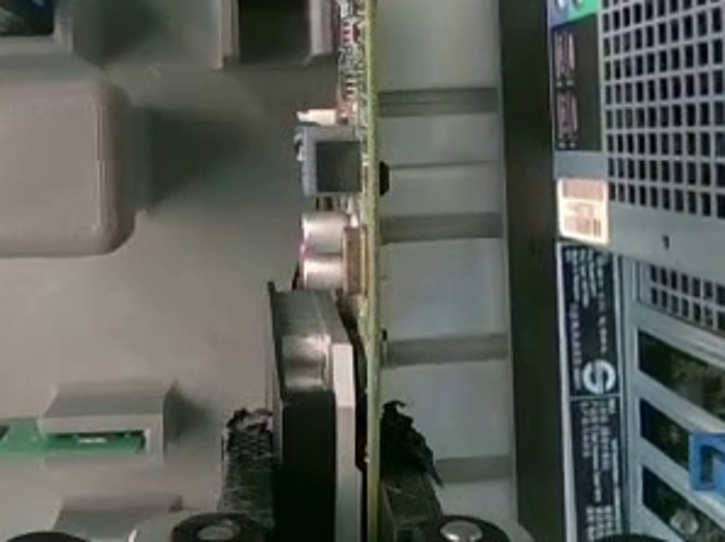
Prompt: What's the camera's distance to the tray at <161, 283>?
Response: Depth: 29.6 cm.

Prompt: depth of pixel <98, 300>
Response: It's roughly 29.4 cm from the lens.

Prompt: How far does the camera sit from pixel <436, 147>?
Response: 30.6 cm, roughly.

Prompt: Pixel <660, 10> is it farther from camera than pixel <64, 407>? True or false?
Response: False.

Prompt: How far away does pixel <273, 236> sit from the point where this was shot?
Response: Pixel <273, 236> sits about 29.9 cm away.

Prompt: Pixel <195, 151> is how far from the camera?
Response: 29.2 cm.

